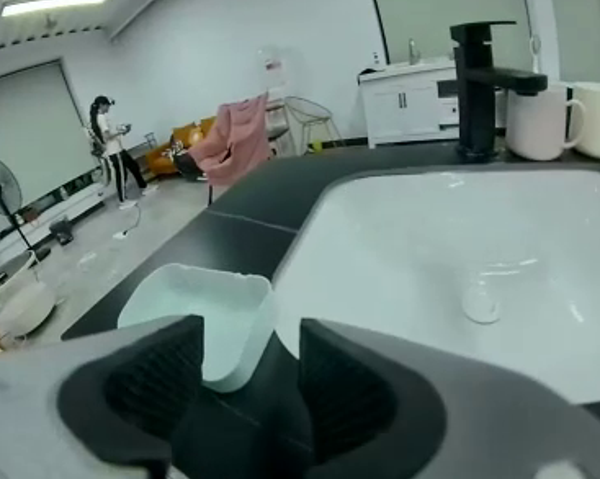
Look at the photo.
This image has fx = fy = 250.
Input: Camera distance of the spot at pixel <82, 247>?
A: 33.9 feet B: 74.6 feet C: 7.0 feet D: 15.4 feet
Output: C
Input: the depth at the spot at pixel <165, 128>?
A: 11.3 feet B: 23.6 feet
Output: A
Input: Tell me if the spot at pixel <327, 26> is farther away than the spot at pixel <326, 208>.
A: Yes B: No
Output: A
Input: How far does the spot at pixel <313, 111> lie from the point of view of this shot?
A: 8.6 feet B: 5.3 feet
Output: A
